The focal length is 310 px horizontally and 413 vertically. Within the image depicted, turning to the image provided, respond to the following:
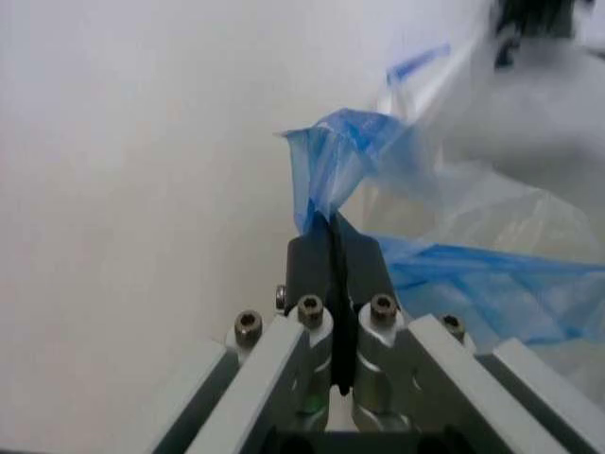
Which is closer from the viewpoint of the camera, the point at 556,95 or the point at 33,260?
the point at 556,95

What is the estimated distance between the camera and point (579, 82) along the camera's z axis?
330 millimetres

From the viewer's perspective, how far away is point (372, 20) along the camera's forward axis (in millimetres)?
352

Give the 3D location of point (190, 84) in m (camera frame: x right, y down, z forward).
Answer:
(-0.133, -0.129, 0.368)

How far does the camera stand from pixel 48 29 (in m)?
0.357

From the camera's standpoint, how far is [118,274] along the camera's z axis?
420 millimetres

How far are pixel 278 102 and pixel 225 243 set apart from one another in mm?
153

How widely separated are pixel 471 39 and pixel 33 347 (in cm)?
66.4

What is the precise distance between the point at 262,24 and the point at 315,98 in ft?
0.288

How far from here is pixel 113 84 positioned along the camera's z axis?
1.212 feet

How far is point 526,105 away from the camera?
0.330 metres

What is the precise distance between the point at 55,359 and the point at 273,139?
407mm

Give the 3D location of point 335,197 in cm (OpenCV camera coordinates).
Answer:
(1.5, -1.0, 13.0)

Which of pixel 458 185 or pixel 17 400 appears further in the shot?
pixel 17 400

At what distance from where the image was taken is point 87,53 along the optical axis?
1.189 ft

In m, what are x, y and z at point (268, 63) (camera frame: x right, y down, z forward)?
(-0.037, -0.146, 0.363)

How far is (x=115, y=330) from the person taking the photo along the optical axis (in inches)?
17.22

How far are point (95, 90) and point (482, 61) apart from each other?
1.470ft

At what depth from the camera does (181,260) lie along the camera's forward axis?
0.414 m

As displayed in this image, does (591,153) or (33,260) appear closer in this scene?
(591,153)

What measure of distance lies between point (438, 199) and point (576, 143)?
0.511ft
